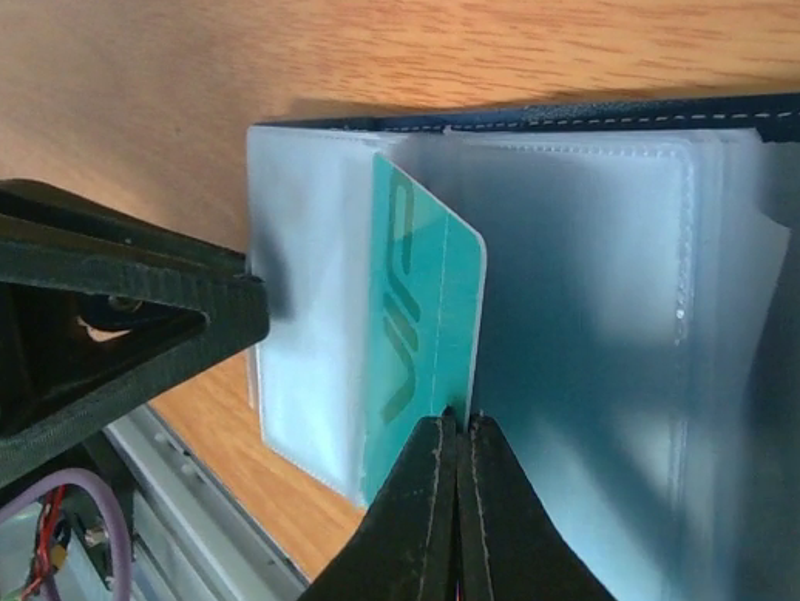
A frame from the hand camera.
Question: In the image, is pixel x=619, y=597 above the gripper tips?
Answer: no

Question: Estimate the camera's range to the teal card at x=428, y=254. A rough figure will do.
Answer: 12 cm

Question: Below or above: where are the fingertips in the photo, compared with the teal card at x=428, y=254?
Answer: below

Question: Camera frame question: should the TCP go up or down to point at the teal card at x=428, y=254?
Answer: up

